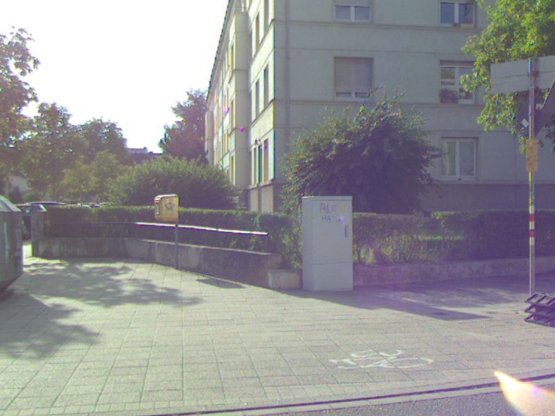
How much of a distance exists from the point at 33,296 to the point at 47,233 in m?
8.95

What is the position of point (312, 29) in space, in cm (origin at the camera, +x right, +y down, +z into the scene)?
(139, -676, 2898)

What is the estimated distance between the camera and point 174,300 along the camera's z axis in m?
9.77

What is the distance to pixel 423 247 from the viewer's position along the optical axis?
45.3 feet

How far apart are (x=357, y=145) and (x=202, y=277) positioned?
6.51 meters

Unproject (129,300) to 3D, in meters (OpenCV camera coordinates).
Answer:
(-1.93, 1.15, 9.87)

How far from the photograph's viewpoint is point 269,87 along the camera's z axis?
95.7ft

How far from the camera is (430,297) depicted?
411 inches

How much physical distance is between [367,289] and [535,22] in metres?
4.96

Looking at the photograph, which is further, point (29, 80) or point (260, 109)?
point (260, 109)

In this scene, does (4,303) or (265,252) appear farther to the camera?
(265,252)

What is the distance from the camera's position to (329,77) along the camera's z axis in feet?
95.5

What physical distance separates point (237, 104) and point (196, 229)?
2545 centimetres

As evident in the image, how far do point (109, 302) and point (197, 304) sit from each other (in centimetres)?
123

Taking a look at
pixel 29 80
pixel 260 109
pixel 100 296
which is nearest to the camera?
pixel 100 296

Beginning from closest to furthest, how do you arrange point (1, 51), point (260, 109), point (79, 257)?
point (79, 257), point (1, 51), point (260, 109)

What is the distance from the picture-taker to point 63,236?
1866 centimetres

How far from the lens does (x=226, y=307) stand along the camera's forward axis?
9.25 metres

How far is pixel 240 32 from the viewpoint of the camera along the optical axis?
39488 millimetres

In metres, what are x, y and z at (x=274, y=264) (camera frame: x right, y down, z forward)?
(-0.03, 0.85, 11.69)

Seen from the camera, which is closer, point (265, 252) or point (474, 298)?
point (474, 298)

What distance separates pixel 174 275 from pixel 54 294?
8.36 feet

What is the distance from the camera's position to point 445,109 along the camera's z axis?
97.7 ft
